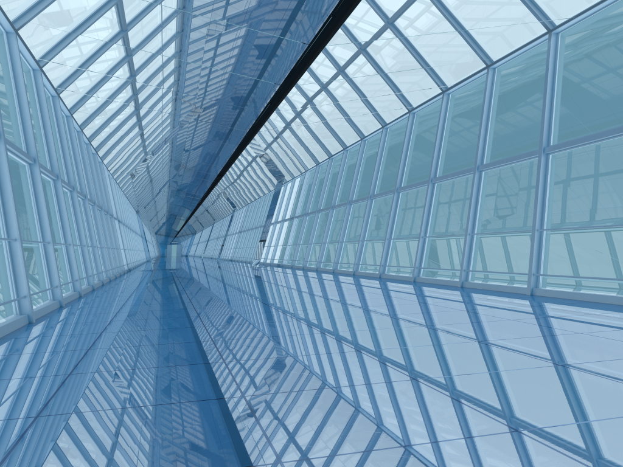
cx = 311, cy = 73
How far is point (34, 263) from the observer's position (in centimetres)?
1620

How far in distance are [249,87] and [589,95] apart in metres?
48.1

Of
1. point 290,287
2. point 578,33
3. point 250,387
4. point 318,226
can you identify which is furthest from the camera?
point 578,33

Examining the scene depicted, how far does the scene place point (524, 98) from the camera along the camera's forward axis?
154ft

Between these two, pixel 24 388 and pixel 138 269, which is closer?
pixel 24 388

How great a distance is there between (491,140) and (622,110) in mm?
16138

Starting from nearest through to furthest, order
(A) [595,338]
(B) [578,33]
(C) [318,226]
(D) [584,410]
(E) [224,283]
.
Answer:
1. (D) [584,410]
2. (A) [595,338]
3. (E) [224,283]
4. (C) [318,226]
5. (B) [578,33]

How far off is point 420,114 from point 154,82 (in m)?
33.1

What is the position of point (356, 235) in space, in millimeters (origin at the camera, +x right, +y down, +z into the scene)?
(2810, 10221, 32371)

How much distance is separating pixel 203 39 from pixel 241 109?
3.50m

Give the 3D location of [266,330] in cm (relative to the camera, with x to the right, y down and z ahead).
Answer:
(-44, 251, 502)

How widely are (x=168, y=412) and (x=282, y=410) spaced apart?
559mm

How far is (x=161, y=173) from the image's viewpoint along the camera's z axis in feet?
72.9

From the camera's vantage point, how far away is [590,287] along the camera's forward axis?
137 ft

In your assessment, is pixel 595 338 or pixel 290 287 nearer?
pixel 595 338

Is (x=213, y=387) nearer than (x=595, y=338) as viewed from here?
Yes

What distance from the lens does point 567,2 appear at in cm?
803

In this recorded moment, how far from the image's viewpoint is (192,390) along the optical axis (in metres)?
2.91

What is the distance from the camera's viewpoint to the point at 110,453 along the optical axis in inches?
79.7

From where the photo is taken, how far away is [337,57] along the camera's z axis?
8235 millimetres

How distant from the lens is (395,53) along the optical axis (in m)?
8.72

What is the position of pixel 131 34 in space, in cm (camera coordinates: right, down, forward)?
(-288, -62, 824)

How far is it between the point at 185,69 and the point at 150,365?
626 centimetres
